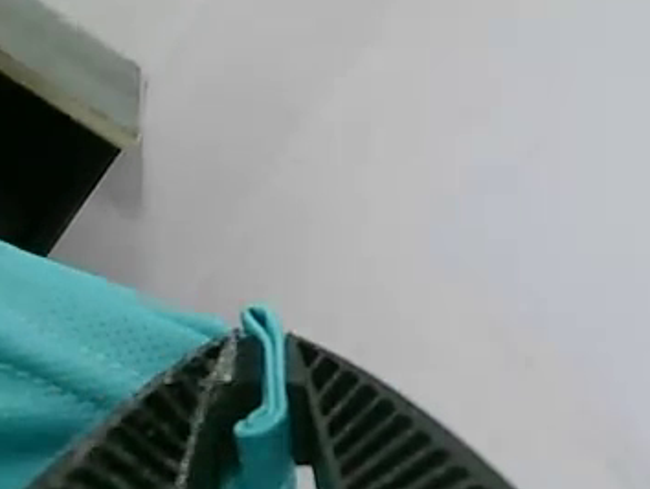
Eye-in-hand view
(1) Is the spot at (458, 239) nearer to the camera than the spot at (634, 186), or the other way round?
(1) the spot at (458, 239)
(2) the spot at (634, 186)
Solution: (2)
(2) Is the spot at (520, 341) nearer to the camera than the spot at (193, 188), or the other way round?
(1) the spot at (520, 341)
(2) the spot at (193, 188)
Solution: (1)
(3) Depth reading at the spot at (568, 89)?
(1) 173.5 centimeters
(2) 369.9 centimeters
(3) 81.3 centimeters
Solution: (3)
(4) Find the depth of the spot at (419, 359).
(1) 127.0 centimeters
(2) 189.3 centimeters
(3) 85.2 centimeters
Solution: (3)
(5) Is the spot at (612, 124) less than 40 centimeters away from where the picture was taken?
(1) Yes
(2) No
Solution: (2)
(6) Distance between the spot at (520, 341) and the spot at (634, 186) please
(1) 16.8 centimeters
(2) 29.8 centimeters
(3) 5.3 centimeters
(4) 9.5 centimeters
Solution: (1)
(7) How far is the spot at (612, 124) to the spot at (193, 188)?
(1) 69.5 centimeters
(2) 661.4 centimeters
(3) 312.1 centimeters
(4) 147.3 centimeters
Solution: (1)
